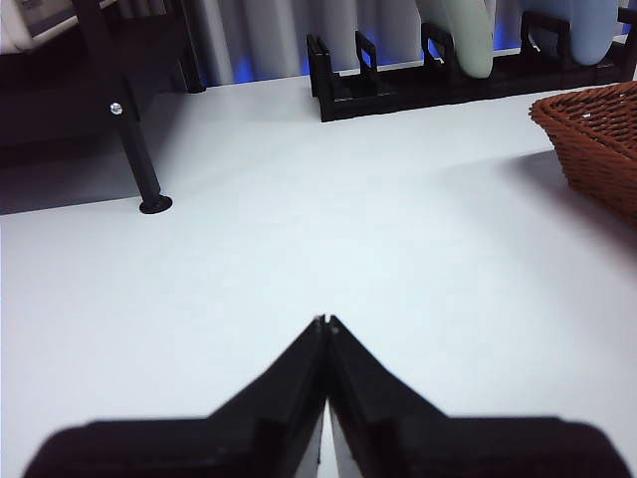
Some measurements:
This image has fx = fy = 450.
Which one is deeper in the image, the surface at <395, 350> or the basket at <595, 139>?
The basket at <595, 139>

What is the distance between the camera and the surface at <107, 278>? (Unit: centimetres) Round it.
Approx. 33 centimetres

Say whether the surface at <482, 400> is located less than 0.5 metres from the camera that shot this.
Yes

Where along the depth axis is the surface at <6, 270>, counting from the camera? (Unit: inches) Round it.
Approx. 14 inches

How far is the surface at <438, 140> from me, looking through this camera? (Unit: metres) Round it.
Approx. 0.49 metres

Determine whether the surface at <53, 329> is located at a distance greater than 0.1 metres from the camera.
Yes

